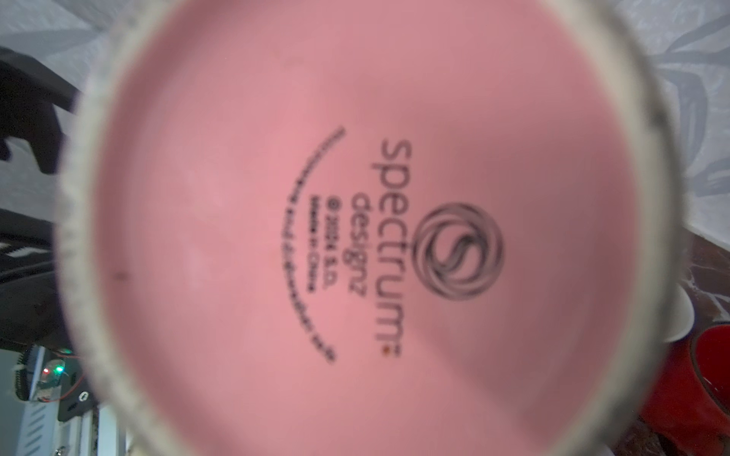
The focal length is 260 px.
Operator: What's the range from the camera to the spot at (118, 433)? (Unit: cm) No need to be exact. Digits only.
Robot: 29
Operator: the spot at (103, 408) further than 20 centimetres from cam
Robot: yes
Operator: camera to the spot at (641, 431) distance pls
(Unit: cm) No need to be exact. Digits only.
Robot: 24
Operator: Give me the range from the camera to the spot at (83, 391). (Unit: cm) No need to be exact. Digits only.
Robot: 32
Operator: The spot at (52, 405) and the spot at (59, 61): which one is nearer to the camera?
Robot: spot at (52, 405)
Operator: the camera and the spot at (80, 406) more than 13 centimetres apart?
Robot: yes
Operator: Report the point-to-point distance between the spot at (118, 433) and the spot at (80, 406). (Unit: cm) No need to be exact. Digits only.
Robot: 6
